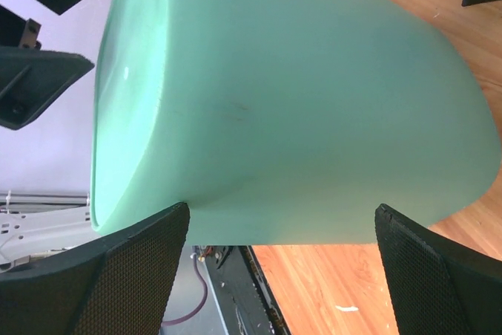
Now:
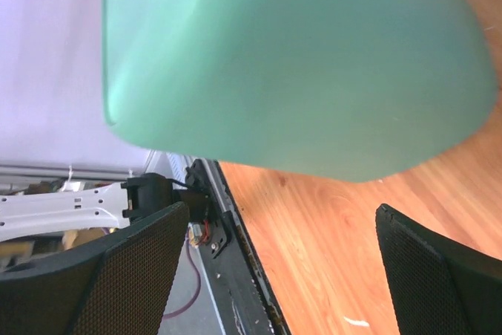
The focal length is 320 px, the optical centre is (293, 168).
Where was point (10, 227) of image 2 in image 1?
[28, 240]
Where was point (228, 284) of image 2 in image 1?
[231, 292]
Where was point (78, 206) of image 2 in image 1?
[88, 218]
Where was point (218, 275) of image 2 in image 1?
[222, 284]
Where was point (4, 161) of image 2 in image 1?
[30, 190]
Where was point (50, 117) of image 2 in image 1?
[70, 147]
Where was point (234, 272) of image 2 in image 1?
[237, 279]
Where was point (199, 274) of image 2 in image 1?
[206, 284]
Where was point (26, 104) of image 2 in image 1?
[49, 136]
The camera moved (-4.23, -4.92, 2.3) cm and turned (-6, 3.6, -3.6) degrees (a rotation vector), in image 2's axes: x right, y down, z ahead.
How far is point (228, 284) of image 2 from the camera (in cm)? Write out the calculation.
In image 1: (231, 292)
Lens distortion: small
With the camera's turn undone = (231, 292) rotated by (6, -3.6, 3.6) degrees = (206, 252)
Disparity in y = 252 − 284 = -32 px
Pixels from centre = 252 − 168 = 84 px
Depth = (focal length × move down − pixels from centre × move ahead) / disparity = (320 × (-4.92) − 84 × 2.3) / (-32) = (-1574.4 − 193.2) / (-32) = -1767.6 / (-32) = 55.2 cm
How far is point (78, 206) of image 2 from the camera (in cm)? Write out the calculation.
In image 1: (88, 218)
Lens distortion: small
With the camera's turn undone = (88, 218) rotated by (6, -3.6, 3.6) degrees = (59, 172)
Disparity in y = 172 − 206 = -34 px
Pixels from centre = 172 − 168 = 4 px
Depth = (focal length × move down − pixels from centre × move ahead) / disparity = (320 × (-4.92) − 4 × 2.3) / (-34) = (-1574.4 − 9.2) / (-34) = -1583.6 / (-34) = 46.6 cm
